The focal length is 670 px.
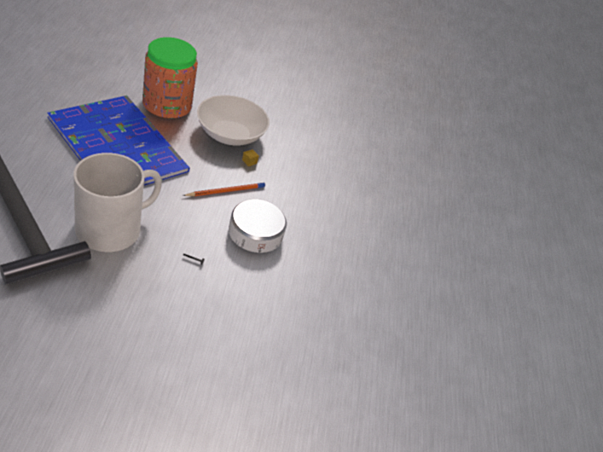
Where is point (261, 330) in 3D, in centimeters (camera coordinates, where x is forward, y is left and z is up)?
(90.1, 5.4, -14.0)

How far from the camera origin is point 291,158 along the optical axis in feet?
3.87

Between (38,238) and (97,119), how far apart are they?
0.30 meters

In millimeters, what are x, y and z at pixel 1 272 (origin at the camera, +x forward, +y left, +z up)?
(862, 383, -59)

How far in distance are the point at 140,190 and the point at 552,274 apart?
68.1cm

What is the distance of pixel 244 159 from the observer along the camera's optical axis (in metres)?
1.14

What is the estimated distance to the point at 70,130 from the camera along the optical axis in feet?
3.56

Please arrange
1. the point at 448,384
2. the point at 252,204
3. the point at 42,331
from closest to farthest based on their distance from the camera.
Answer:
the point at 42,331, the point at 448,384, the point at 252,204

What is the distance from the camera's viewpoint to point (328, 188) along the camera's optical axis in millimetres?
1143

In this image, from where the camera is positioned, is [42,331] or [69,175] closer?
[42,331]

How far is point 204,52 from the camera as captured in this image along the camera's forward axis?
1.36 metres

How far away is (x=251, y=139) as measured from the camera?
1133 mm

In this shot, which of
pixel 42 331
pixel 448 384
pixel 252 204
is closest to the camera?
pixel 42 331

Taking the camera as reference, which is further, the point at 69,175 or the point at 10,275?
the point at 69,175

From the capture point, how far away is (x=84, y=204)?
0.89 meters

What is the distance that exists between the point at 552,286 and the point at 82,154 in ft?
2.57

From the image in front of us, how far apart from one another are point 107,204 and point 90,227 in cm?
5.4

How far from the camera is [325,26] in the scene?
155.1 centimetres

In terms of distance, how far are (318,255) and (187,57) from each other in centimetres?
40.2

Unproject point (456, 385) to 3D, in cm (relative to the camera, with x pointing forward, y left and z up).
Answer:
(90.8, -21.1, -21.6)

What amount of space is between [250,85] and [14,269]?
62.1 centimetres

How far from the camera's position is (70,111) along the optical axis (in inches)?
44.11
